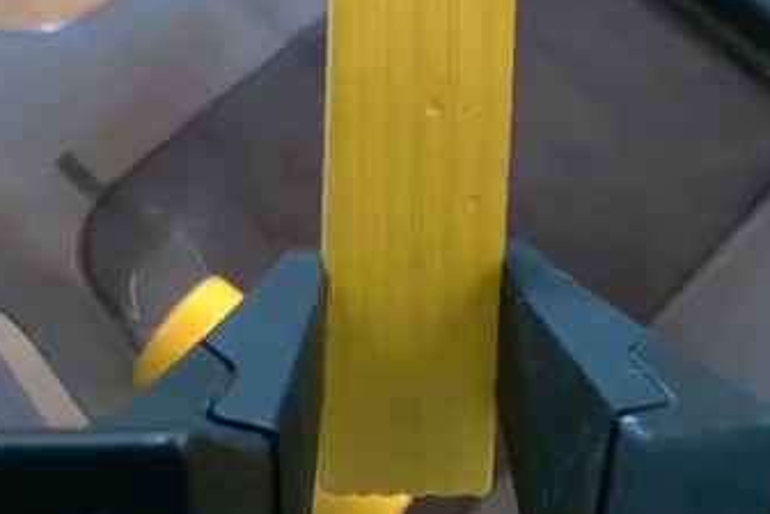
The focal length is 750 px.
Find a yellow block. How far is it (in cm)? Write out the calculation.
Location: (420, 35)
Edge pixels: (324, 220), (505, 226)
Size in the image = √((505 − 324)² + (226 − 220)²) = 181 px
Actual size ≈ 2.3 cm
Distance = focal length × actual size ÷ size in the image = 750 × 2.3 ÷ 181 = 9.5 cm
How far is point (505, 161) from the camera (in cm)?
9.4
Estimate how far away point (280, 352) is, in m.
0.072
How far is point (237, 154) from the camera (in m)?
0.209
